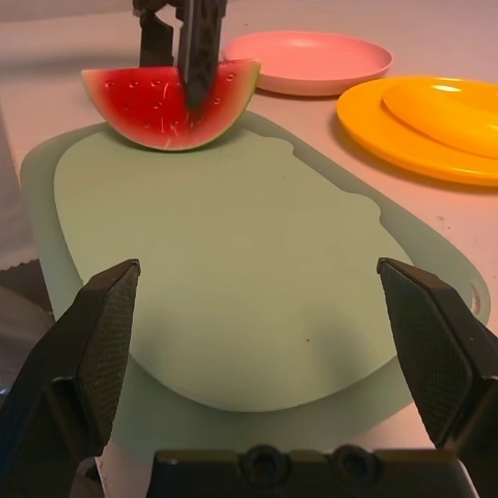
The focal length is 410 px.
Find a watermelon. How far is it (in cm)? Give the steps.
Location: (140, 101)
Edge pixels: (170, 67), (175, 150)
Apparent size = √((175 − 170)² + (150 − 67)²) = 83 px
True size ≈ 6.1 cm
Distance = focal length × true size / apparent size = 410 × 6.1 / 83 = 30.1 cm
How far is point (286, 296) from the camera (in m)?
0.216
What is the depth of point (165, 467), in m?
0.062
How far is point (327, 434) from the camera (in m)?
0.165
